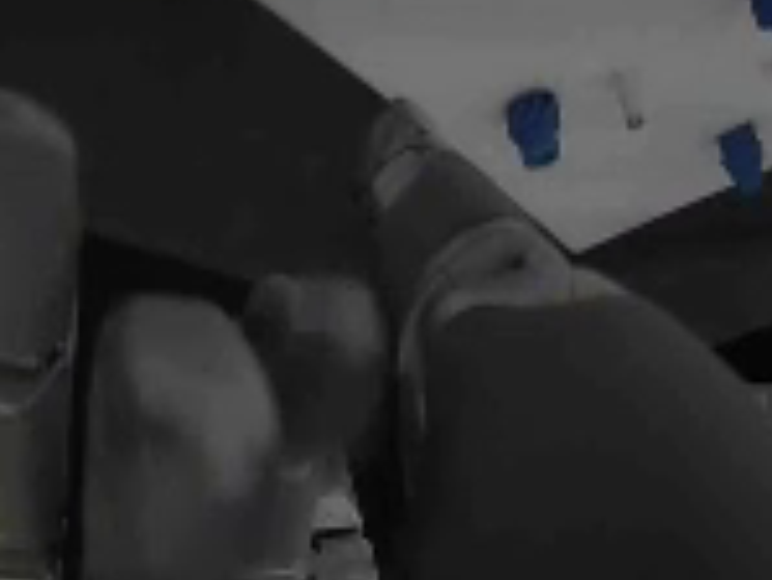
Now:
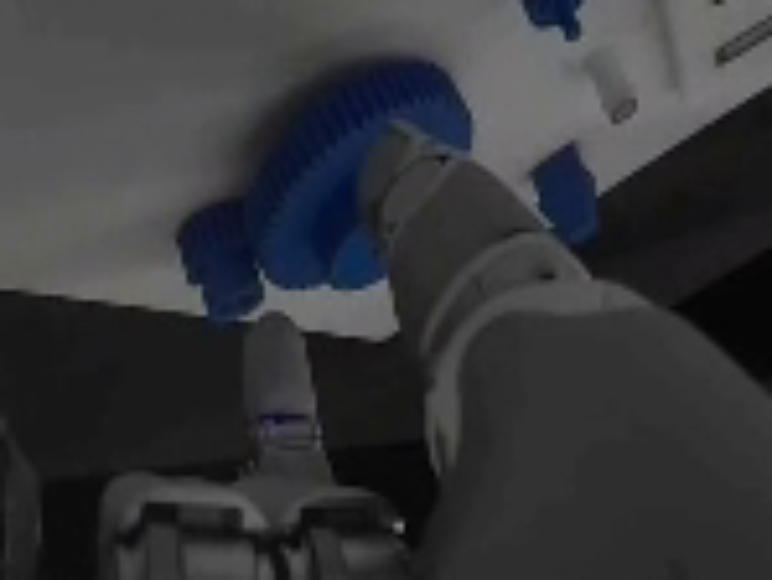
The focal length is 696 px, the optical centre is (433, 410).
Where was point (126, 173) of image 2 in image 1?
[504, 49]
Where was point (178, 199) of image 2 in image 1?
[521, 78]
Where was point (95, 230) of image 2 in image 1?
[468, 81]
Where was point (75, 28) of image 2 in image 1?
out of view
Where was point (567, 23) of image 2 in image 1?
out of view
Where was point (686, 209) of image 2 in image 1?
out of view
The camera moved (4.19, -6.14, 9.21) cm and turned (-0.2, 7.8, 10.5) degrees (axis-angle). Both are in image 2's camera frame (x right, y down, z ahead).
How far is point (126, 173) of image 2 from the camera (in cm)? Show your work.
Same point in image 1: (504, 49)
Lens distortion: too large to triangulate
Depth ~ 14.1 cm
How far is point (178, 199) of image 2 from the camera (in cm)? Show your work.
Same point in image 1: (521, 78)
Lens distortion: too large to triangulate
Depth ~ 15.8 cm
